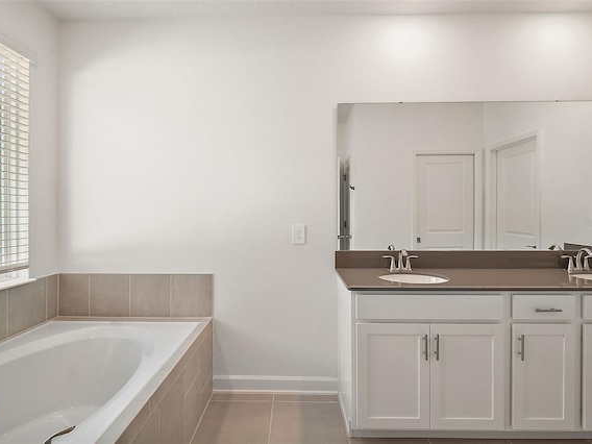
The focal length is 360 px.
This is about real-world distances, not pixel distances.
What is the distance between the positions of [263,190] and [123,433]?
1.55m

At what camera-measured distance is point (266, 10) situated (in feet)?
7.47

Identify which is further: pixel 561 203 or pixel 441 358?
pixel 561 203

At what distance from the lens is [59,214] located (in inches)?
92.6

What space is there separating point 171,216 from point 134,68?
0.99 m

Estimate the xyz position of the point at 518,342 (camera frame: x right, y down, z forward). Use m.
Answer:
(1.09, 0.59, 1.81)

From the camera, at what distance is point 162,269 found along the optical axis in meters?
2.37

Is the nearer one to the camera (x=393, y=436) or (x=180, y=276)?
(x=393, y=436)

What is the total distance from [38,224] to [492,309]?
2.60 meters

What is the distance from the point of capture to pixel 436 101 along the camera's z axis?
2.35 m

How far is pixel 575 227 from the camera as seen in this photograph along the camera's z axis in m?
2.32

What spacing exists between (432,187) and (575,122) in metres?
0.99

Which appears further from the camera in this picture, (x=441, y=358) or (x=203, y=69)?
(x=203, y=69)

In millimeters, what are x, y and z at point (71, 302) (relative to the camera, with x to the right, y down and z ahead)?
(-1477, 531, 2357)

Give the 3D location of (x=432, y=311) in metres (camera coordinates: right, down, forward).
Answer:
(0.67, 0.44, 1.81)

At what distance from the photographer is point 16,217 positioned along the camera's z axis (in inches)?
79.7

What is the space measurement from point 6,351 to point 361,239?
6.52 ft

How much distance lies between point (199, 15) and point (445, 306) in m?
2.26

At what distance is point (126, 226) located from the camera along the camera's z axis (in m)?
2.36

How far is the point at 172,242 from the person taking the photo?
7.74 ft

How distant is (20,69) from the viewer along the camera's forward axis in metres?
2.06
